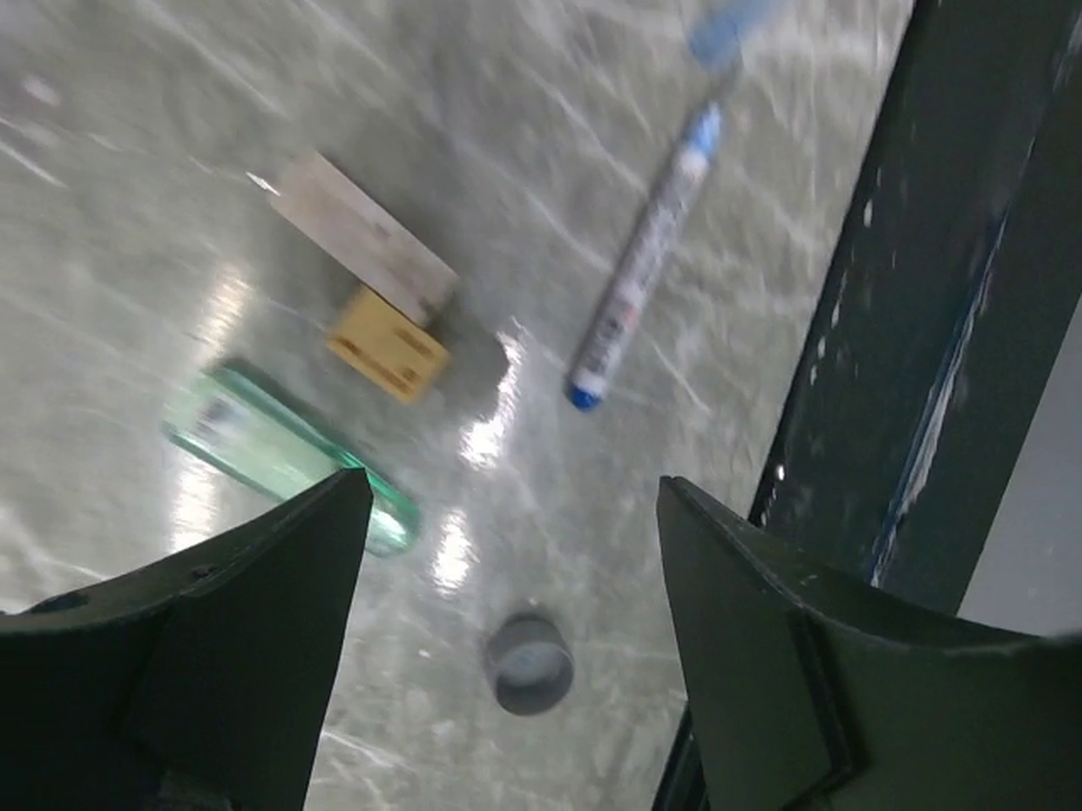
The camera depth at the yellow eraser at x=374, y=337 is 20.0 cm.
The yellow eraser at x=374, y=337 measures 2.1 cm across.
The longest side of the yellow eraser at x=374, y=337 is approximately 3.3 cm.
